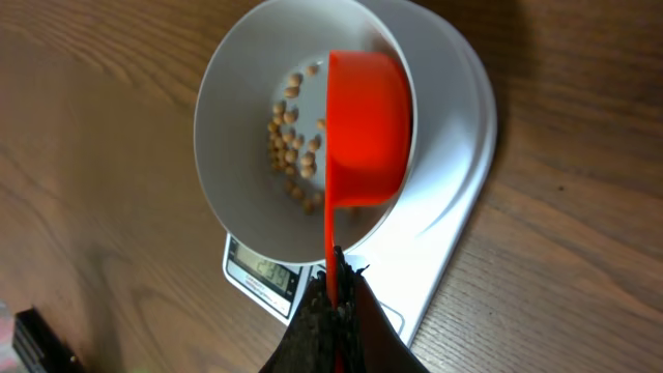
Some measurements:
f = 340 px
Query: Depth estimate for pixel x=101, y=25, please.
[1] 0.37m
[2] 0.54m
Result: 1
Query: How much is the distance from pixel x=631, y=104 to pixel x=351, y=303?
[1] 0.28m
[2] 0.78m
[3] 0.47m
[4] 0.17m
Result: 4
Query: how far past pixel x=631, y=104 is pixel x=117, y=33, depth-wise
[1] 0.61m
[2] 0.29m
[3] 0.21m
[4] 0.42m
Result: 3
